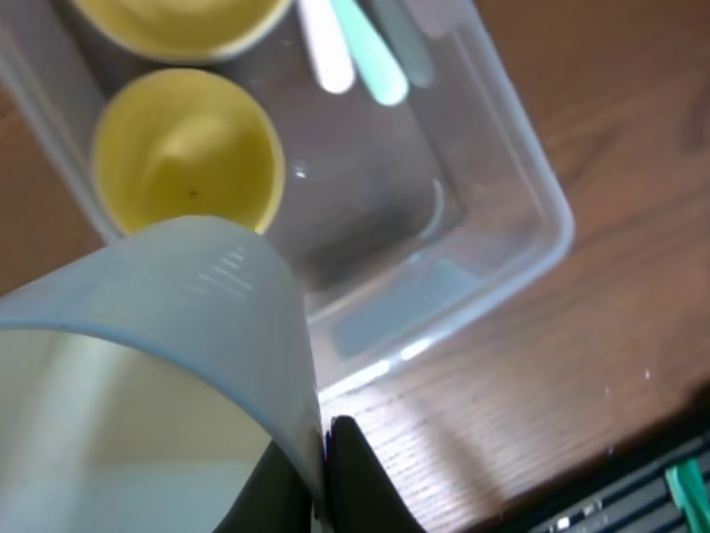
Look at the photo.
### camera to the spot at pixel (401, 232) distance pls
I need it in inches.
12.9

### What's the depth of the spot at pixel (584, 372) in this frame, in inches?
14.2

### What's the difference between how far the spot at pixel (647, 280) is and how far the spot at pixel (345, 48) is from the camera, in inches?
2.4

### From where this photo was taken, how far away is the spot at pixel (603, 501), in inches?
14.0

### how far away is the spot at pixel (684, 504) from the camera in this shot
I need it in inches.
14.2

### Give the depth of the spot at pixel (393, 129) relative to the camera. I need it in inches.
12.5

